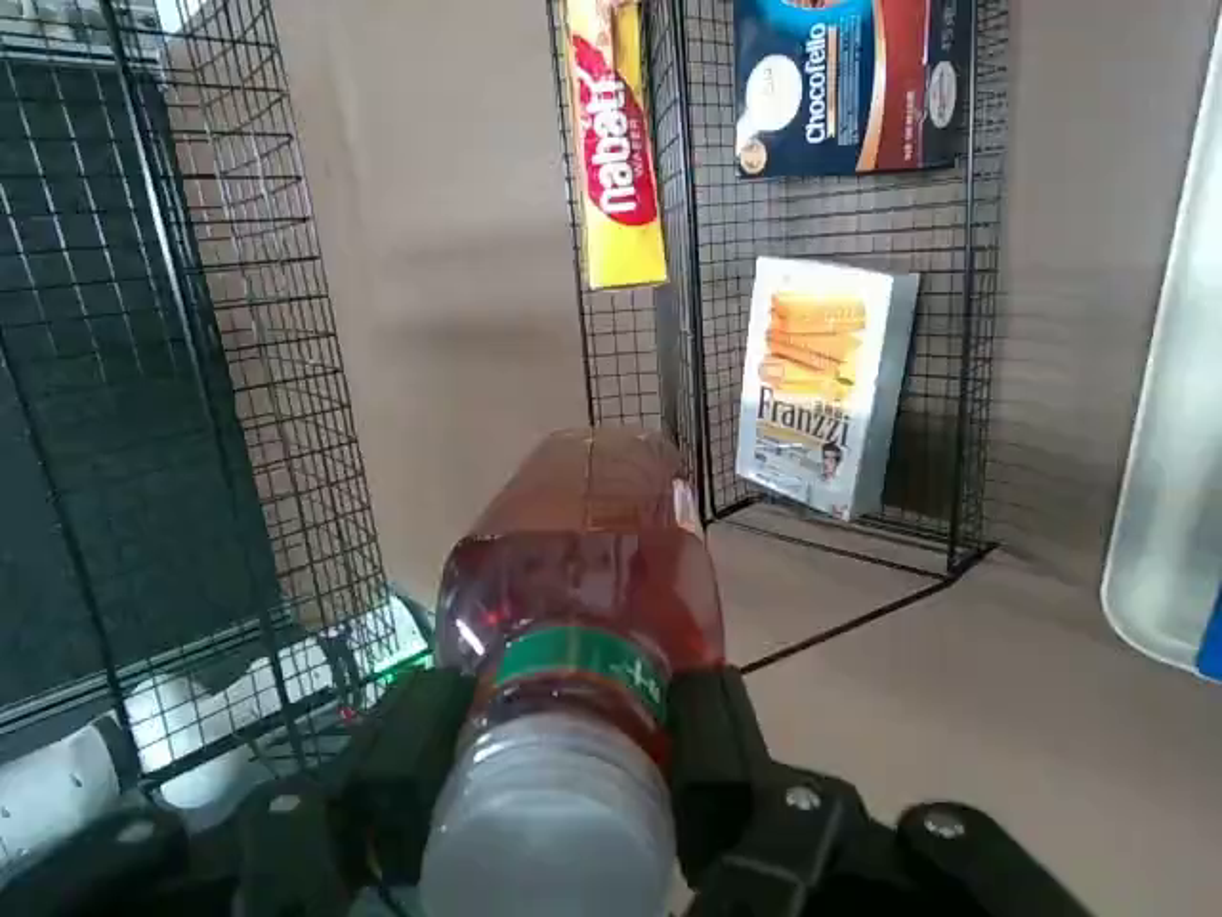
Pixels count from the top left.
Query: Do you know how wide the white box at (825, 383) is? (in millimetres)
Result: Something like 102 mm.
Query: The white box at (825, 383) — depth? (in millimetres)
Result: Around 466 mm.
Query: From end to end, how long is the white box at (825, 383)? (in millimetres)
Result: Roughly 160 mm.
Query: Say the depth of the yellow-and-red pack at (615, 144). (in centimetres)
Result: About 32.3 cm.
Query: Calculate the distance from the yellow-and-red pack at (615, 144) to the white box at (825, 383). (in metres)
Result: Around 0.214 m, point to point.
